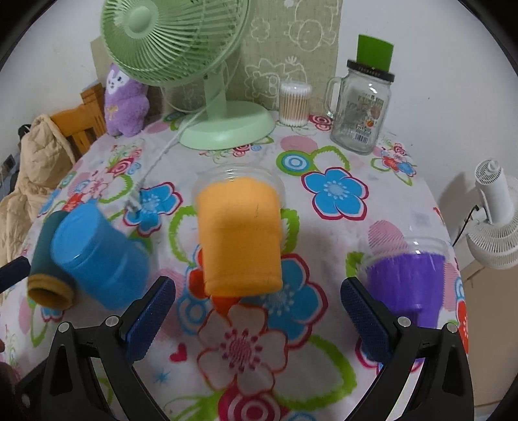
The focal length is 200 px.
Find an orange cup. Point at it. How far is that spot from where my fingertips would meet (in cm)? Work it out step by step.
Where the fingertips would meet: pixel (258, 276), depth ≈ 12.9 cm
Orange cup: pixel (238, 200), depth ≈ 12.7 cm
Forward = object depth − fingertip depth = 12.7 − 12.9 = -0.2 cm
Right of the fingertips ≈ -1.3 cm
Down from the fingertips ≈ -5.0 cm
Total distance = √(forward² + right² + down²) = √((-0.2)² + (-1.3)² + (-5.0)²) = 5.2 cm
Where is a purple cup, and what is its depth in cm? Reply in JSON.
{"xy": [405, 272], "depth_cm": 9.7}
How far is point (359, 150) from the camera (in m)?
0.27
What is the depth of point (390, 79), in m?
0.17
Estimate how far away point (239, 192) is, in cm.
12.9
